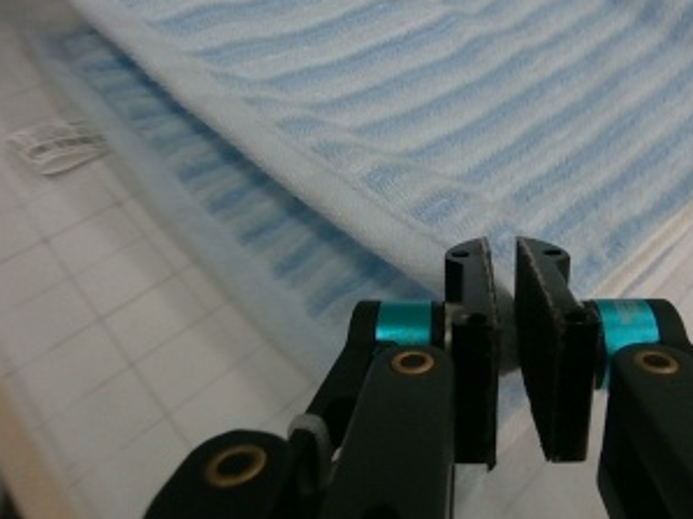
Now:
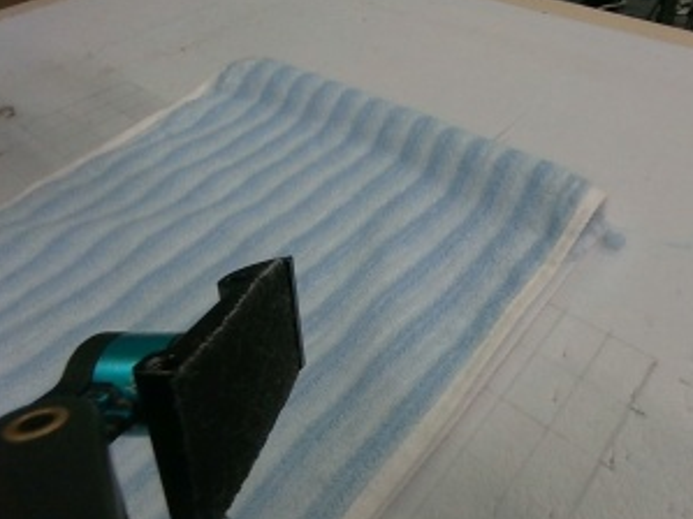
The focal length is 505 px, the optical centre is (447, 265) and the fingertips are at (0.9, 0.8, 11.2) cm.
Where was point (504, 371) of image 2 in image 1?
out of view
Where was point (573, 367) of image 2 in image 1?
out of view
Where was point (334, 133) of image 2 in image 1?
out of view
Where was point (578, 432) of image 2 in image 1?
out of view
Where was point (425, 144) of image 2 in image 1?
out of view
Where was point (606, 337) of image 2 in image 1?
out of view
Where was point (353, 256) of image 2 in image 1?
[585, 78]
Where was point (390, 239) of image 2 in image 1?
[622, 70]
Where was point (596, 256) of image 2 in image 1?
out of view
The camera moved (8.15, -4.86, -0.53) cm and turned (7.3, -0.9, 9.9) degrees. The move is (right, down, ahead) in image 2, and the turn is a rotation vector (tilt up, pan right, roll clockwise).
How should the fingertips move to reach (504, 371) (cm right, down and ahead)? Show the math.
Match in image 1: out of view, so can't triangulate
Depth by eye: about 19.1 cm
Right of the camera = (x - centre x) * depth / focal length = (504 - 447) * 19.1 / 505 = 2.2 cm
Down from the camera = (y - centre y) * depth / focal length = (371 - 265) * 19.1 / 505 = 4.0 cm
Offset = (right, down, depth) - fingertips = (2.2, 4.0, 19.1) - (0.9, 0.8, 11.2) = (1.3, 3.2, 7.9) cm
Is that point where the fingertips would close? no
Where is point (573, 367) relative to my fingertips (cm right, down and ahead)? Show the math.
Match in image 1: out of view, so can't triangulate
Depth by eye: about 19.1 cm
Right of the camera = (x - centre x) * depth / focal length = (573 - 447) * 19.1 / 505 = 4.8 cm
Down from the camera = (y - centre y) * depth / focal length = (367 - 265) * 19.1 / 505 = 3.9 cm
Offset = (right, down, depth) - fingertips = (4.8, 3.9, 19.1) - (0.9, 0.8, 11.2) = (3.9, 3.1, 7.9) cm
Is that point where the fingertips would close? no
